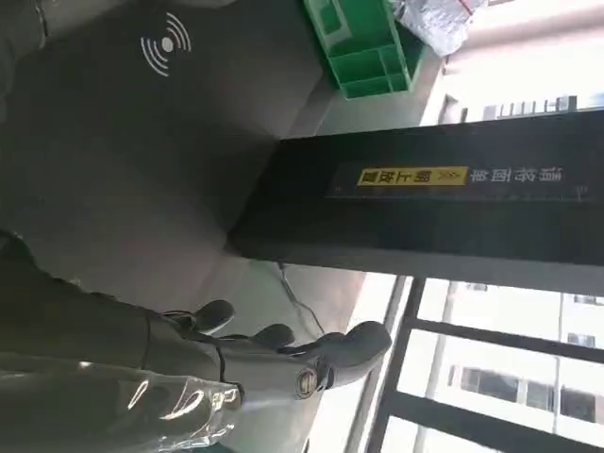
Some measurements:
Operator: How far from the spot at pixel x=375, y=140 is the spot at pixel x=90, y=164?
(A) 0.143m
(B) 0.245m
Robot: B
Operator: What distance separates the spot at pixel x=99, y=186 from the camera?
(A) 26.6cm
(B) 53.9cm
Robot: A
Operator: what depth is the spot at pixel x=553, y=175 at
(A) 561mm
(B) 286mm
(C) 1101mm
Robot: B
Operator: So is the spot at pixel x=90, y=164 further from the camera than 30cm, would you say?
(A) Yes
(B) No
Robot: B
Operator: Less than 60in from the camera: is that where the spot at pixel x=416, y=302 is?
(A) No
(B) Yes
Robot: A
